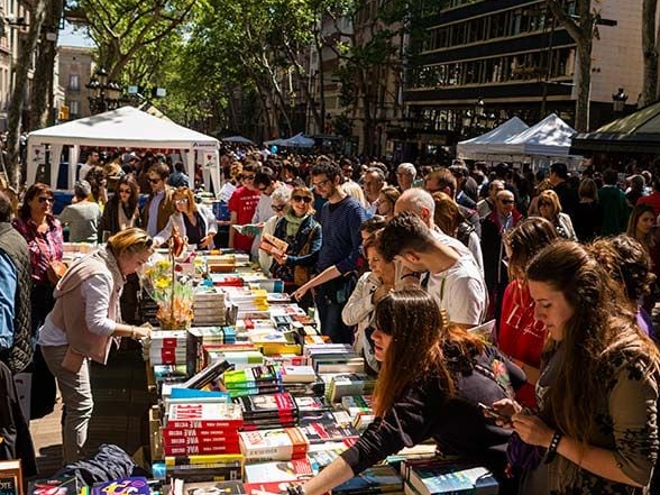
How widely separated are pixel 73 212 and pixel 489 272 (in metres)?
5.34

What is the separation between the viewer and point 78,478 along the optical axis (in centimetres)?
301

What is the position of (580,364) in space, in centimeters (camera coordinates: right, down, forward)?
(86, 40, 253)

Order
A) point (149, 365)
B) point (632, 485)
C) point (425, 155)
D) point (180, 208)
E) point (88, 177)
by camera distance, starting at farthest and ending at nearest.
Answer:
point (425, 155), point (88, 177), point (180, 208), point (149, 365), point (632, 485)

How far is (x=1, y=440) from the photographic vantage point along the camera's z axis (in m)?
3.81

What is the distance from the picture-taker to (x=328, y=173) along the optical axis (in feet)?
23.2

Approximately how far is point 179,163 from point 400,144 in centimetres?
2868

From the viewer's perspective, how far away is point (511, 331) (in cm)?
423

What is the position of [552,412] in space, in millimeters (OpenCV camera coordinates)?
(807, 598, 2650)

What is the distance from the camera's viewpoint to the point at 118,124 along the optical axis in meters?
14.3

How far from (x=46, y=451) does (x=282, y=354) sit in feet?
7.70

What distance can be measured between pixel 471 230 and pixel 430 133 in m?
37.7

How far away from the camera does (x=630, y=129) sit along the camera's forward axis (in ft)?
55.0

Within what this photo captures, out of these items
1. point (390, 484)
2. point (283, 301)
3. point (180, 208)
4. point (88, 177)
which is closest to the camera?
point (390, 484)

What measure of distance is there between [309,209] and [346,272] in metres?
0.96

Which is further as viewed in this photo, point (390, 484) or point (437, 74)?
point (437, 74)

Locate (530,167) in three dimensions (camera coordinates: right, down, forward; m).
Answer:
(5.85, -2.32, 21.59)

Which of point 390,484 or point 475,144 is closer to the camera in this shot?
point 390,484

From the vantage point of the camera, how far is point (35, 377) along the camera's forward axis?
489 cm

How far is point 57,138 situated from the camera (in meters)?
14.0

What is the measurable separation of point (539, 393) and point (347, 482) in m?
0.84

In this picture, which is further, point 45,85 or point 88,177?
point 45,85

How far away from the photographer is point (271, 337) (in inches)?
200
